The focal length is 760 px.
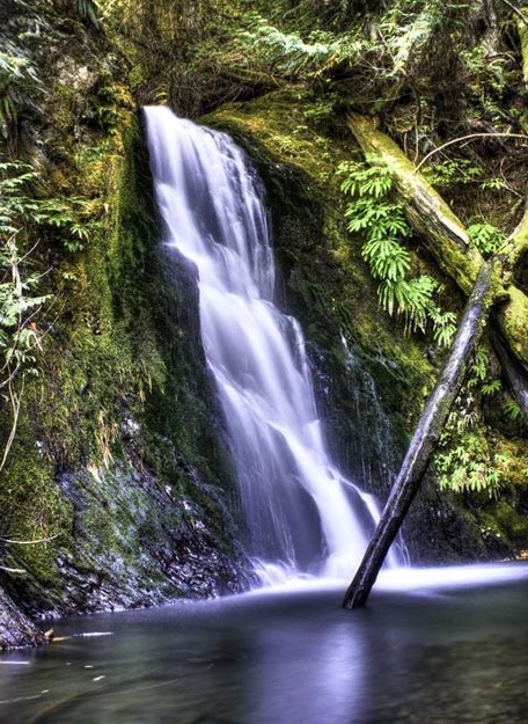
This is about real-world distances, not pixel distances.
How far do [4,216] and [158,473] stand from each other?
251cm

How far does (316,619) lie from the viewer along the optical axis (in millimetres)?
5262

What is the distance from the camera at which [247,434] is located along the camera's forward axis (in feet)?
24.5

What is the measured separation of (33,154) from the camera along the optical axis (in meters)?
7.66

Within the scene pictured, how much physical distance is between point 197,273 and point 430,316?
3.35 meters

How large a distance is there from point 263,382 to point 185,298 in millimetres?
1292

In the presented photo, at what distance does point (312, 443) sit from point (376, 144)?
4.94m

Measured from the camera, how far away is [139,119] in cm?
971

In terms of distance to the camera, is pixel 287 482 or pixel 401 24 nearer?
pixel 287 482

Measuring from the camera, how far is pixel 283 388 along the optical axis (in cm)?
841

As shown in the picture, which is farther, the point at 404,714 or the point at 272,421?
the point at 272,421

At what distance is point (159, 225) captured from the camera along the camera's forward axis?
8.36 meters

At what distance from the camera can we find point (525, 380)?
835 centimetres

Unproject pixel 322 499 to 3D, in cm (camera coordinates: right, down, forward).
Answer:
(58, 137, 760)

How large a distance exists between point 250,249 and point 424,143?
386 centimetres

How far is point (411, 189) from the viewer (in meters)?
10.2

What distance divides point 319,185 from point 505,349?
11.8 feet

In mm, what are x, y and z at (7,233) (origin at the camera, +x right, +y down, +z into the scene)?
(-2241, -1123, 6687)

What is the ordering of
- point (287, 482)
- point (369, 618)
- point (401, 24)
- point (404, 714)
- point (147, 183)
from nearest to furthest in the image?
point (404, 714), point (369, 618), point (287, 482), point (147, 183), point (401, 24)

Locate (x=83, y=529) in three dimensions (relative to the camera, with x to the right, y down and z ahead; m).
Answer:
(-1.37, 1.27, 5.81)

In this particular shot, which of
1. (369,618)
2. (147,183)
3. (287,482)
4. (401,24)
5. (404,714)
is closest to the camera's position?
(404,714)

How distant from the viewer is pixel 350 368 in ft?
29.3

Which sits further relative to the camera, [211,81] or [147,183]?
[211,81]
